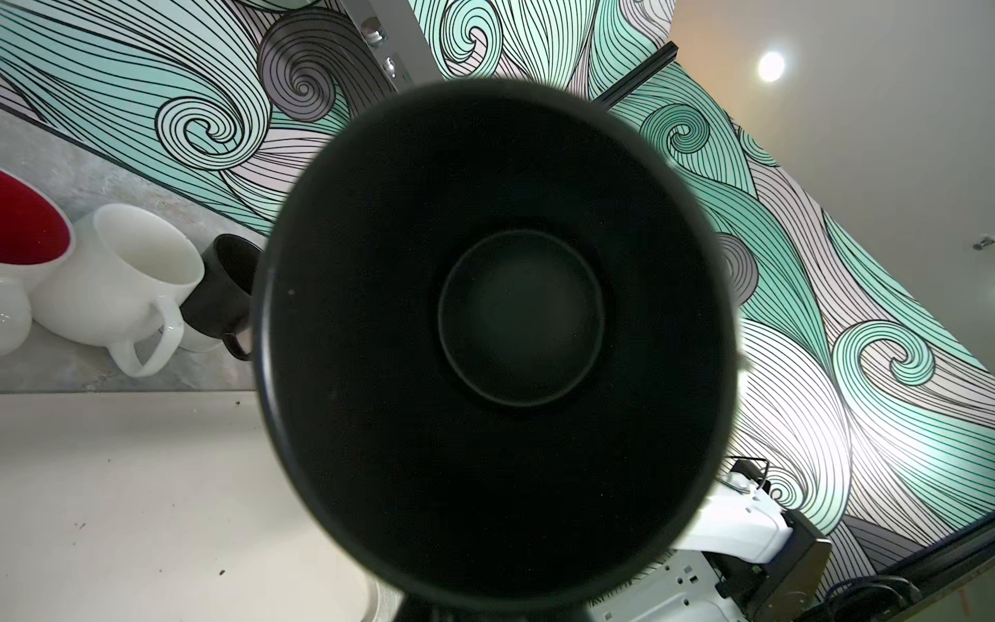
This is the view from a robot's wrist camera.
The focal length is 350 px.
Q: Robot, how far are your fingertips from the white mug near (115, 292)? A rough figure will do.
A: The separation between the fingertips and the white mug near (115, 292) measures 35 cm.
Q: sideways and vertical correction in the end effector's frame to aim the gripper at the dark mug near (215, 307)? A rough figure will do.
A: To line the gripper up with the dark mug near (215, 307) in its own frame, it should move 27 cm to the left and 6 cm down.
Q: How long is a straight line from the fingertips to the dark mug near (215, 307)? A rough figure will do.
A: The separation between the fingertips and the dark mug near (215, 307) measures 38 cm.
